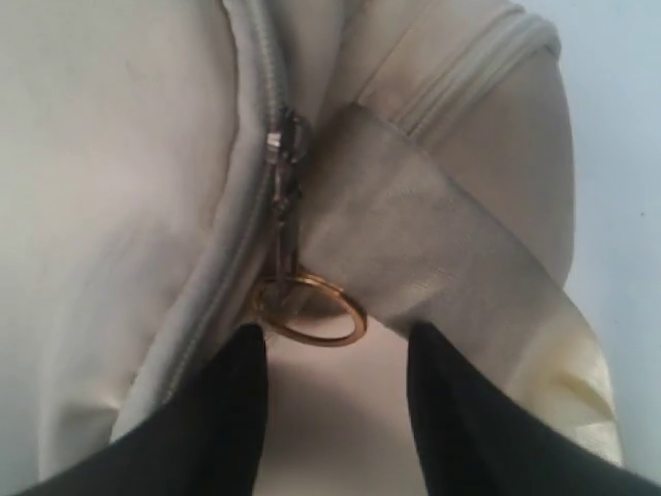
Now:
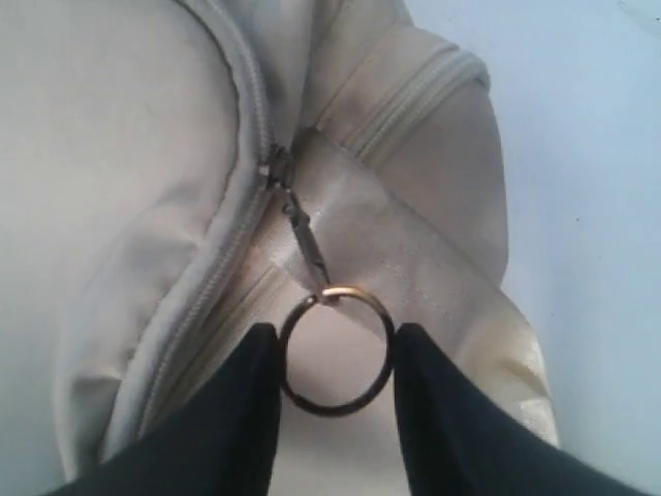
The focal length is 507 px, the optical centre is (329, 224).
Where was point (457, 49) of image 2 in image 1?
[522, 11]
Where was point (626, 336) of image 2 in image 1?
out of view
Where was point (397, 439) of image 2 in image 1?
on the gripper
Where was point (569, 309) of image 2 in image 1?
[636, 317]
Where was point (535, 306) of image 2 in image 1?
[597, 313]
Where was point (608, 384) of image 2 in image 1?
out of view
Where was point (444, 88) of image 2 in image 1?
[509, 56]
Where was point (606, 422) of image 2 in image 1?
out of view
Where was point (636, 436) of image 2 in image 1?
out of view
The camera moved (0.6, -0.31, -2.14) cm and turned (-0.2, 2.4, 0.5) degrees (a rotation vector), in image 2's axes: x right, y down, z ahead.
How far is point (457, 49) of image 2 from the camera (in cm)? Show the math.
In image 1: (522, 11)
Lens distortion: small
With the camera's turn undone = (522, 11) rotated by (0.2, -2.4, -0.5) degrees = (496, 11)
Disparity in x = 496 - 457 = 39 px
Pixels from centre = 496 - 329 = 167 px
Depth = (focal length · move right - pixels from centre · move ahead) / disparity = (507 · 0.6 - 167 · (-2.14)) / 39 = (304.2 - (-357.38)) / 39 = 661.58 / 39 = 17.0 cm
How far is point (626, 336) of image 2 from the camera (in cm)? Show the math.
In image 1: out of view, so can't triangulate
Estimated depth ≈ 23.0 cm
